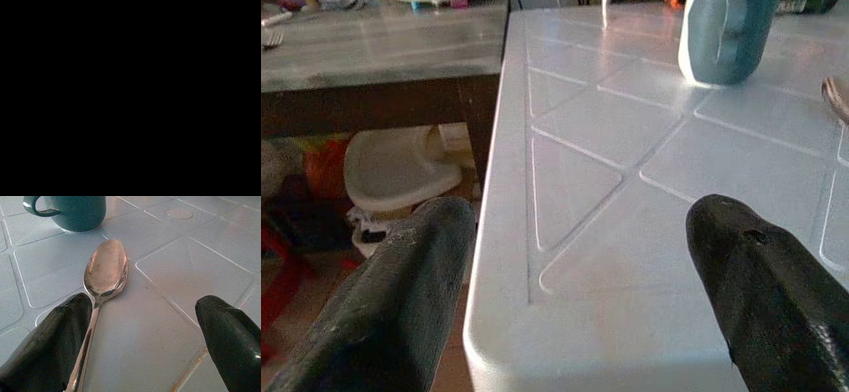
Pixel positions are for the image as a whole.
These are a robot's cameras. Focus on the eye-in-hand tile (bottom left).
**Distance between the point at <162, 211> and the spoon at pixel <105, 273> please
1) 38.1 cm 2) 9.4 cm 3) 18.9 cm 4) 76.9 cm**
3

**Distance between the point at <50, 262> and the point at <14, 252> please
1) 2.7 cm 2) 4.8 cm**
2

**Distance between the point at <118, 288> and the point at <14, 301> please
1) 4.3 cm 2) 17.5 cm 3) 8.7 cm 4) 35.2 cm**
3

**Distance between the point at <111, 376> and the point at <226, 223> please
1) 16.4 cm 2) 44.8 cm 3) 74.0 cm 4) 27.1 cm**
4

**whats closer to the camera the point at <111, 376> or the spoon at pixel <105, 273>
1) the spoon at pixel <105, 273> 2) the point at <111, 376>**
2

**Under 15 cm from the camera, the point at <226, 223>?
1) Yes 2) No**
2

